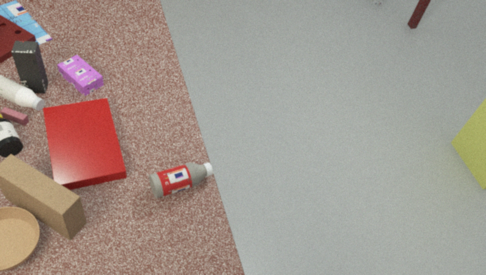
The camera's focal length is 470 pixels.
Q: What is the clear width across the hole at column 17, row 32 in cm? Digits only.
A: 1.8
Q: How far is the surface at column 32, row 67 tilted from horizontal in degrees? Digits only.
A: 90
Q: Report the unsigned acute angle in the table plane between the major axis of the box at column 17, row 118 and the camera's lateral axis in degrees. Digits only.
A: 19
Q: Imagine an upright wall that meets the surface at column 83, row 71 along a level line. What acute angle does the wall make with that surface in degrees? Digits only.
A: 90
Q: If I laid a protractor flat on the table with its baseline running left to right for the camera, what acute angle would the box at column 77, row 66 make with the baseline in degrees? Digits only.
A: 42
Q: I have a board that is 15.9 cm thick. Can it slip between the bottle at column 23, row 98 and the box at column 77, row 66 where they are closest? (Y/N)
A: N
